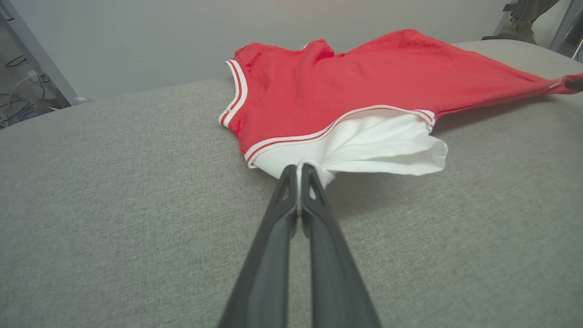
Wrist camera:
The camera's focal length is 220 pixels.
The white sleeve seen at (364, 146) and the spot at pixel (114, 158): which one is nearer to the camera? the white sleeve seen at (364, 146)
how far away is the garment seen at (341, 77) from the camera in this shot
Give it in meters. about 0.276 meters
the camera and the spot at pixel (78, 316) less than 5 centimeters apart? no
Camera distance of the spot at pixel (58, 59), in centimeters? about 45.1 centimeters
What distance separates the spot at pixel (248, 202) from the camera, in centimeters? about 17.5 centimeters
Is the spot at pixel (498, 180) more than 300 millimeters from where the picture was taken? no
